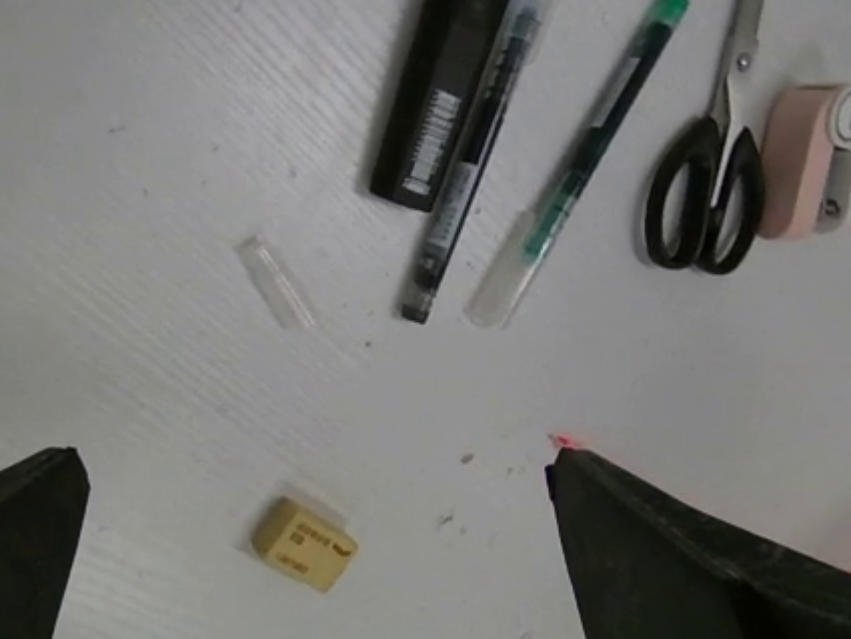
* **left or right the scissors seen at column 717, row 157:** Right
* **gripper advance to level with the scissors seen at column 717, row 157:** 7.4 in
